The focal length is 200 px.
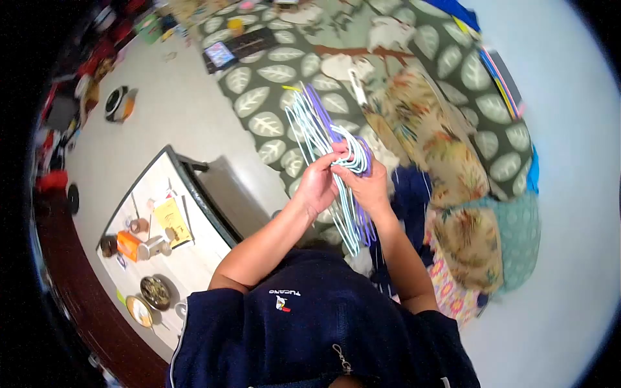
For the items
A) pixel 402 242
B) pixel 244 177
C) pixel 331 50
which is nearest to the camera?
pixel 402 242

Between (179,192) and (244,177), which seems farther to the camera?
(244,177)

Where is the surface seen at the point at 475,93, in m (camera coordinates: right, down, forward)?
(0.576, -0.420, 0.560)

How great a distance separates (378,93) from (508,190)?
2.737 feet

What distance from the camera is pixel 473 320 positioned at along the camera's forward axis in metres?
1.128

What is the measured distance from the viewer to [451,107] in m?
0.777

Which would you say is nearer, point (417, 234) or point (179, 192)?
point (179, 192)

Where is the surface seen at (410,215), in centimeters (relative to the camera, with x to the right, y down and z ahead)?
(40.4, 9.0, 98.4)

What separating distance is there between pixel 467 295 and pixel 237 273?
165.0 centimetres

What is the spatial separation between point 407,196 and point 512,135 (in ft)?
2.049

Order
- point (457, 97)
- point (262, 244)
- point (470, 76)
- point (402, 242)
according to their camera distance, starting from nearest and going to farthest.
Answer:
point (262, 244), point (402, 242), point (470, 76), point (457, 97)

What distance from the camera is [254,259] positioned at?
0.282 meters

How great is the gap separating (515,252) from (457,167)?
2.330 feet

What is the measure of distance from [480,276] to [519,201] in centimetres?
59.2

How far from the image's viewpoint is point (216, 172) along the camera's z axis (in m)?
1.152

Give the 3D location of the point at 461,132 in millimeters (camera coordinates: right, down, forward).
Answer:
(632, -321, 785)

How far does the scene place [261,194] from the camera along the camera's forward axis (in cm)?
134.3

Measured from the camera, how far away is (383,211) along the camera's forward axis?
1.039 ft

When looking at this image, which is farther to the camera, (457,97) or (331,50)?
(331,50)

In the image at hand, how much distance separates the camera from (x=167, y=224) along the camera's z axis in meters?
0.591

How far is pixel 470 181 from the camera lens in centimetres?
80.7

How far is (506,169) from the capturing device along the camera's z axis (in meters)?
0.632

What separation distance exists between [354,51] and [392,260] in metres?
1.062
